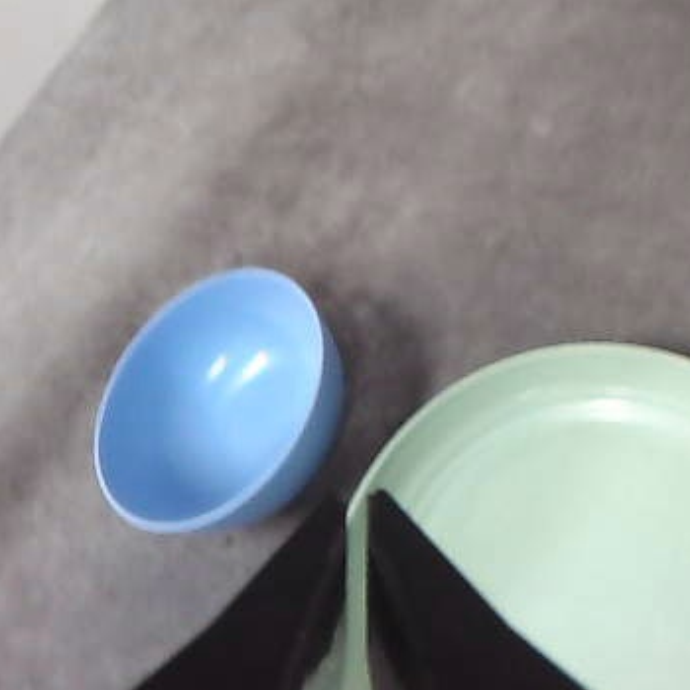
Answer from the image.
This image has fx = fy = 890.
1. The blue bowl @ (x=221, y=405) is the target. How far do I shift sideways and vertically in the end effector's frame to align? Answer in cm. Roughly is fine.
Left: 7 cm, then down: 15 cm
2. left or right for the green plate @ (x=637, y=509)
Right
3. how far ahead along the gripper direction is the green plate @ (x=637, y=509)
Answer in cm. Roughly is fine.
18 cm
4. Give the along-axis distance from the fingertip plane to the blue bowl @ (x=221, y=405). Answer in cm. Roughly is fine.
33 cm
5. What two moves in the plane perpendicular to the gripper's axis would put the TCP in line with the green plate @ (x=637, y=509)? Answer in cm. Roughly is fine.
Right: 11 cm, then down: 12 cm
